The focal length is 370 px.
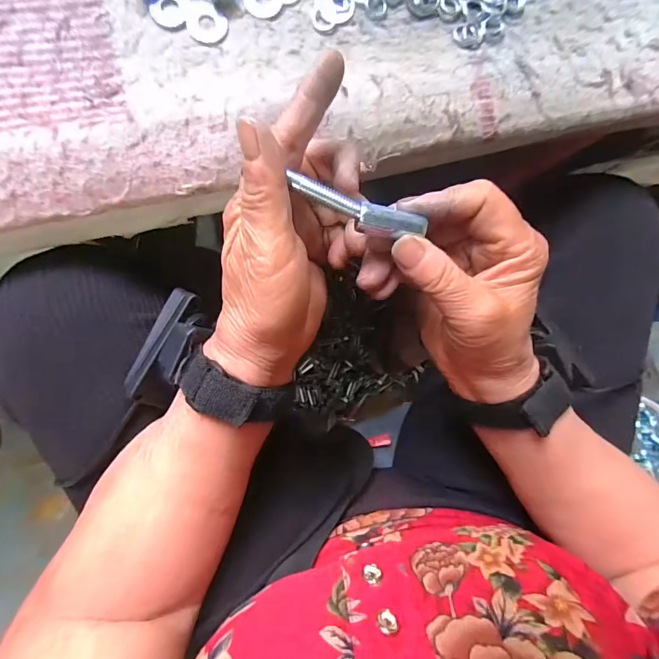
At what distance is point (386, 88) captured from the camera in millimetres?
219

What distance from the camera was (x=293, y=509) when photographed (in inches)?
12.16

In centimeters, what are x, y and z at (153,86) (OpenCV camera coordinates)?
(-9.5, -13.1, 20.2)

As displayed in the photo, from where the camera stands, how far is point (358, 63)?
222mm

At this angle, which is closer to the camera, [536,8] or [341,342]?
[536,8]

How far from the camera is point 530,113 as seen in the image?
238 mm

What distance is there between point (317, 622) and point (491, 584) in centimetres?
9.8

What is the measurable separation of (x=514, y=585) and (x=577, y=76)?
0.994ft

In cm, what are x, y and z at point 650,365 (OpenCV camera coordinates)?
(55.5, 6.4, 66.3)

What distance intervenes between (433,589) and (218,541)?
13.2 centimetres

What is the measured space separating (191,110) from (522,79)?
0.197 m

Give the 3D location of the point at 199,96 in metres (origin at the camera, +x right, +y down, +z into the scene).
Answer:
(-0.070, -0.126, 0.203)

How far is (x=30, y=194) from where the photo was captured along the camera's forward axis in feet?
0.627

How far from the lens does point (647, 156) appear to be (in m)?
0.496

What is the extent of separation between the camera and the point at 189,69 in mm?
207

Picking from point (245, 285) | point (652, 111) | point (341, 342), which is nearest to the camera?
point (245, 285)

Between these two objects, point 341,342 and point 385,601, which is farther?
point 341,342

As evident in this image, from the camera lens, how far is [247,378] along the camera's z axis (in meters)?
0.193

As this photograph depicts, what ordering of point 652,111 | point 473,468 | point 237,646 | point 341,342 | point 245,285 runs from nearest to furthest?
point 245,285, point 237,646, point 652,111, point 473,468, point 341,342

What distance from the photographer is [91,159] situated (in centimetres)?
19.3

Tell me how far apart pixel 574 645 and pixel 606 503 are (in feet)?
0.304

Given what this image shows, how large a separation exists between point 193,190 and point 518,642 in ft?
0.927

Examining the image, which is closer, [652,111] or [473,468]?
[652,111]
